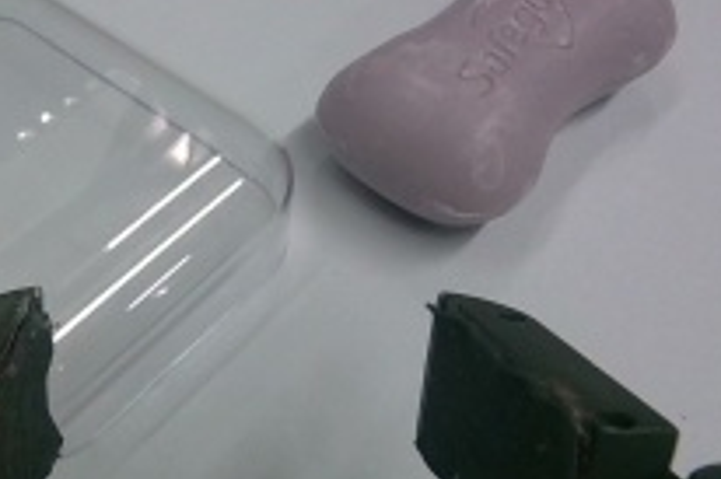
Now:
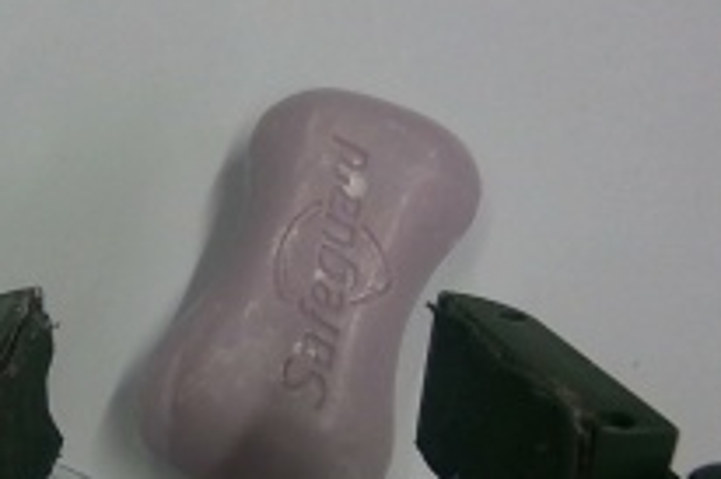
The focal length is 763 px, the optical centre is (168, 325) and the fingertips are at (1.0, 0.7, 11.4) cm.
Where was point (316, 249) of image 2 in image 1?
[514, 7]
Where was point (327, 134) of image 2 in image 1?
out of view
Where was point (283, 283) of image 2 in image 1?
[478, 19]
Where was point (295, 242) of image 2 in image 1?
[496, 1]
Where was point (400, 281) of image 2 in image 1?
[585, 56]
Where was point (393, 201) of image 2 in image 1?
out of view
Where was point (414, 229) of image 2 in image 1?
[607, 23]
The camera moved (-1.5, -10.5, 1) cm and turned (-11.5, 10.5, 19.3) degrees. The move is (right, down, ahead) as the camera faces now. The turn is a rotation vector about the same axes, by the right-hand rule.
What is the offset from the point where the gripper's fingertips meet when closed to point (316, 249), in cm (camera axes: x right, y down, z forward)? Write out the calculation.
In image 1: (514, 7)
Lens distortion: small
With the camera's turn undone = (514, 7) rotated by (11.5, -10.5, -19.3) degrees = (234, -251)
Parallax in y = -251 - 249 = -500 px
Pixels from centre = -251 - 325 = -576 px
Depth = (focal length × move down - pixels from centre × move ahead) / parallax = (763 × (-10.5) - (-576) × 1) / (-500) = (-8011.5 - (-576)) / (-500) = -7435.5 / (-500) = 14.9 cm
Right of the camera = (x - centre x) × depth / focal length = (316 - 168) × 14.9 / 763 = 2.9 cm
Down from the camera = (y - centre y) × depth / focal length = (249 - 325) × 14.9 / 763 = -1.5 cm
From the fingertips = (right, down, depth) - fingertips = (2.9, -1.5, 14.9) - (1.0, 0.7, 11.4) = (1.9, -2.2, 3.5) cm
Between the fingers? no
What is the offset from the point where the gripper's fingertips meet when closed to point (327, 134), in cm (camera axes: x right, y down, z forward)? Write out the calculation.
In image 1: out of view, so can't triangulate
Estimated depth ≈ 15.7 cm
Right of the camera = (x - centre x) × depth / focal length = (327 - 168) × 15.7 / 763 = 3.3 cm
Down from the camera = (y - centre y) × depth / focal length = (134 - 325) × 15.7 / 763 = -3.9 cm
From the fingertips = (right, down, depth) - fingertips = (3.3, -3.9, 15.7) - (1.0, 0.7, 11.4) = (2.3, -4.6, 4.3) cm
Between the fingers? no
